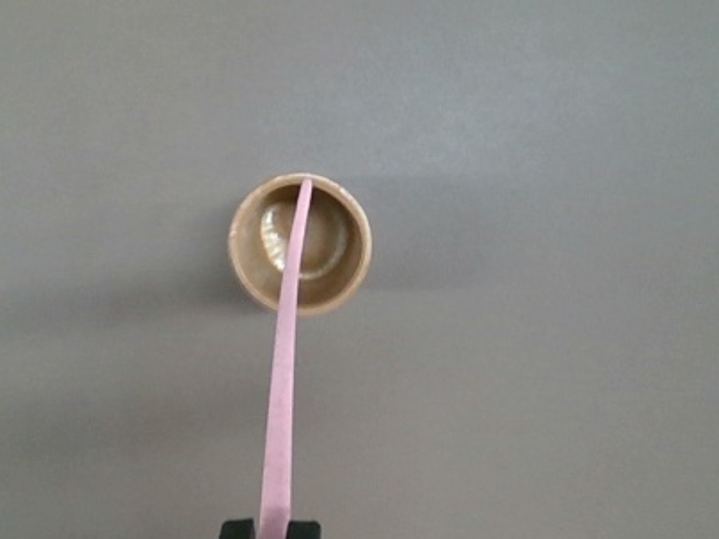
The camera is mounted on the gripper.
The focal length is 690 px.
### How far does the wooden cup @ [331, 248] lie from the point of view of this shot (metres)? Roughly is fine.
Around 0.51 m

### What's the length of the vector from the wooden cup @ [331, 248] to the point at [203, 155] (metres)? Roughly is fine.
Around 0.12 m

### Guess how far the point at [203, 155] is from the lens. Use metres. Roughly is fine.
Around 0.51 m

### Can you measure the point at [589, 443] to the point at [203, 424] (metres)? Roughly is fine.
Around 0.31 m

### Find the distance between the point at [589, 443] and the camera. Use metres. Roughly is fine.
Around 0.55 m

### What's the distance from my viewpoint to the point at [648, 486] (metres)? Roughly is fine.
Around 0.56 m

